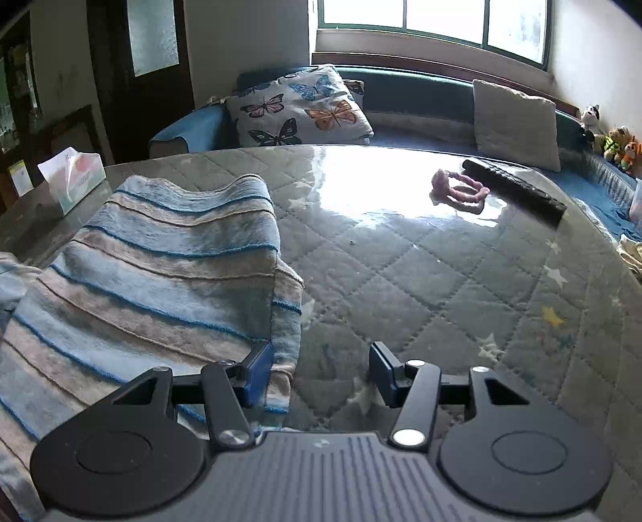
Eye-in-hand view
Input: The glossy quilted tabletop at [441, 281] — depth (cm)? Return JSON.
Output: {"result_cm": 22.0}
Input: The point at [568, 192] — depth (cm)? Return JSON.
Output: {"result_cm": 110.2}
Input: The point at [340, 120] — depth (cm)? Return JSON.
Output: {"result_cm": 125.1}
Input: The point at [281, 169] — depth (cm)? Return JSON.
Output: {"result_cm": 36.9}
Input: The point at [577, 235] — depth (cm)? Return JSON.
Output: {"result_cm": 27.3}
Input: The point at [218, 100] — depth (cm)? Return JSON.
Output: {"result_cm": 138.2}
